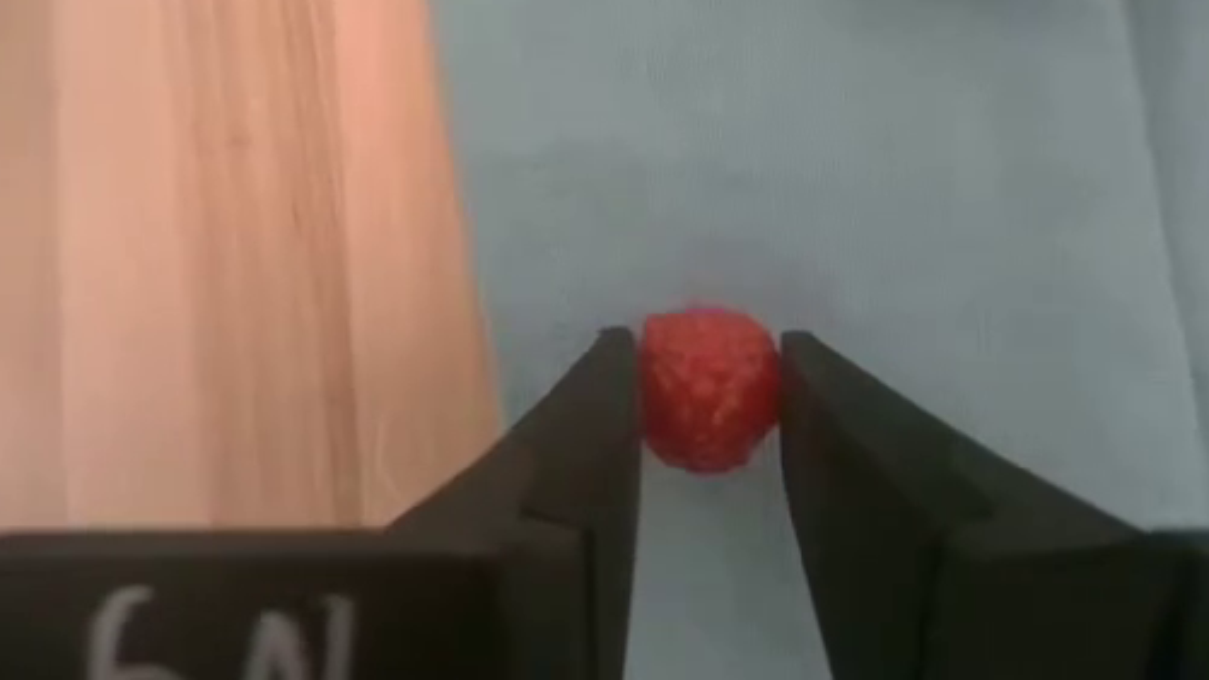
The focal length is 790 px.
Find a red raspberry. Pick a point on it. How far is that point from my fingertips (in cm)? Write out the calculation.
Where the fingertips would meet: at (722, 375), depth ≈ 10.9 cm
Red raspberry: at (705, 387), depth ≈ 9.8 cm
Ahead = object depth - fingertip depth = 9.8 - 10.9 = -1.1 cm
Right of the fingertips ≈ -0.3 cm
Down from the fingertips ≈ 0.0 cm
Distance = √(ahead² + right² + down²) = √((-1.1)² + (-0.3)² + 0.0²) = 1.1 cm
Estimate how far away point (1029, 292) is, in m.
0.118
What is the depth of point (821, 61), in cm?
12.2
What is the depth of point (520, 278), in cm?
12.0
